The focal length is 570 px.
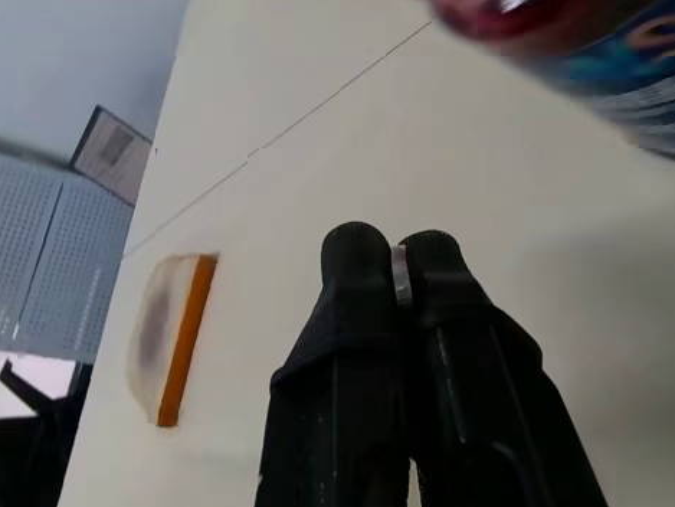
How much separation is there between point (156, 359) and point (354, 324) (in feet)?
1.154

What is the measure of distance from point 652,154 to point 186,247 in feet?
1.219

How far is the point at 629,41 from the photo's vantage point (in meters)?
0.078

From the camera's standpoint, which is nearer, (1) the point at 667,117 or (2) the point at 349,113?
(1) the point at 667,117

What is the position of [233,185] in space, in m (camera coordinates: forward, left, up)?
(0.382, 0.070, 0.047)

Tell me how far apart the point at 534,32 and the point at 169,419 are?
0.332 meters

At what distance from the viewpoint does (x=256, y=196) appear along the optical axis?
33.6 centimetres

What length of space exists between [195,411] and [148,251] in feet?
0.917

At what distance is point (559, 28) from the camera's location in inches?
2.99

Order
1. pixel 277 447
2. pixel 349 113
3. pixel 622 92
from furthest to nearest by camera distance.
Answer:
1. pixel 349 113
2. pixel 622 92
3. pixel 277 447

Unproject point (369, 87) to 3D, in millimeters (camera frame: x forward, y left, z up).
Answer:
(249, -14, 75)

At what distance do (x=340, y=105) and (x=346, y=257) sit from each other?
197 mm

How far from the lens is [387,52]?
0.243 m

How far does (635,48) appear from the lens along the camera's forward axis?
0.259 ft

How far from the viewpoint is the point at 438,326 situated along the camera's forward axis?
0.228 feet

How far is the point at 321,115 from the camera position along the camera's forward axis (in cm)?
28.6

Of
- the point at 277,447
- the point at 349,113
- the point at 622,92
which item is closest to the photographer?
the point at 277,447

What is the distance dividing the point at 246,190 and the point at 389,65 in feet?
0.479

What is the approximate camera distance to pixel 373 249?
0.088 metres

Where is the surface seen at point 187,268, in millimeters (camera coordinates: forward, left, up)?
(376, 99, -10)

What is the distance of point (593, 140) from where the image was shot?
0.140 metres

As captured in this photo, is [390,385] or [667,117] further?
[667,117]
